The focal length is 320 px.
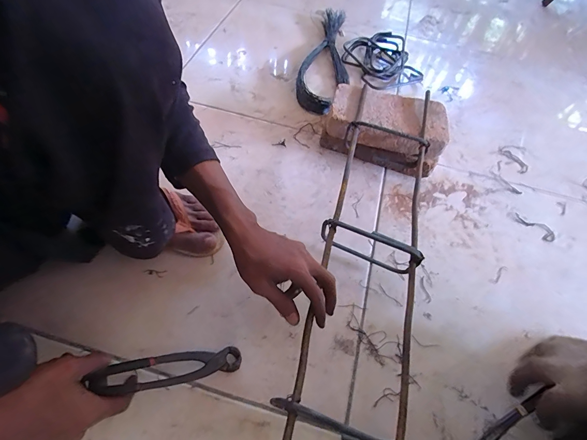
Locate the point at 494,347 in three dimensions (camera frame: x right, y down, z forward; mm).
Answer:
(286, 181, 459)

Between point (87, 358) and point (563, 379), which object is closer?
point (87, 358)

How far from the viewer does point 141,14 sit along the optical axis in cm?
18.1

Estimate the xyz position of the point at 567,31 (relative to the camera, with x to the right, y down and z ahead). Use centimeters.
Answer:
(86.6, -59.6, 101.9)

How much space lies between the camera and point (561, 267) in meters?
0.545

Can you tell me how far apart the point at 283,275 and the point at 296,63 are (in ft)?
1.982

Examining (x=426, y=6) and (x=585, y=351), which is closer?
(x=585, y=351)

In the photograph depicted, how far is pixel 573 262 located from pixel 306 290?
505 millimetres

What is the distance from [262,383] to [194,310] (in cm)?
13.4

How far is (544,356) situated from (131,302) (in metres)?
0.526

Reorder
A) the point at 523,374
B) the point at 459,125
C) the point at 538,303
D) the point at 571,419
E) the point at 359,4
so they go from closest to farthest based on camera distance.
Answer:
1. the point at 571,419
2. the point at 523,374
3. the point at 538,303
4. the point at 459,125
5. the point at 359,4

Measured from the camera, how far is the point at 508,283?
51.4 centimetres

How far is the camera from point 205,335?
0.435 meters

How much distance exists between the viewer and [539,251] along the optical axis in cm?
56.0

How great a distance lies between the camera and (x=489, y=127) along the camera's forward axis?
74.0 centimetres

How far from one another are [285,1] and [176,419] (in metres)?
1.013

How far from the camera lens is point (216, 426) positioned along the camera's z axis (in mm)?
383

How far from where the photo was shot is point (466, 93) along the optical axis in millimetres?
786

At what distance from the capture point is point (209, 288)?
1.553 ft

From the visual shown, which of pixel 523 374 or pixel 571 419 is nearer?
pixel 571 419

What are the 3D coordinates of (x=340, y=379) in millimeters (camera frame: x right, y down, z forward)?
(61, 206, 416)

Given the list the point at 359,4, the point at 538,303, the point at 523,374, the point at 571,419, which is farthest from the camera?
the point at 359,4

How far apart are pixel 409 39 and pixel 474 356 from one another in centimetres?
81.6
